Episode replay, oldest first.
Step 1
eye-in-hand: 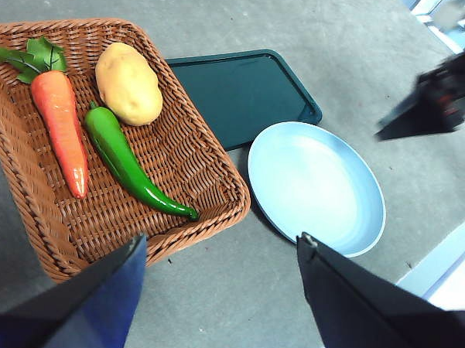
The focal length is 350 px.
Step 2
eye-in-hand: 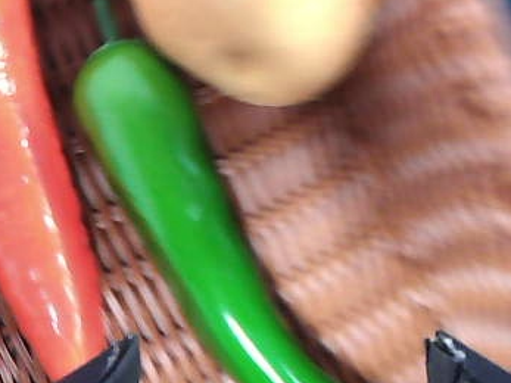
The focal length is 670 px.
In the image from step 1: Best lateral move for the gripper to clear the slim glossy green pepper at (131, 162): right.
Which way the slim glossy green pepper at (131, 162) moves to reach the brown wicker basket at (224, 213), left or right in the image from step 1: right.
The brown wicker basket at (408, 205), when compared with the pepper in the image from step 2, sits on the right.
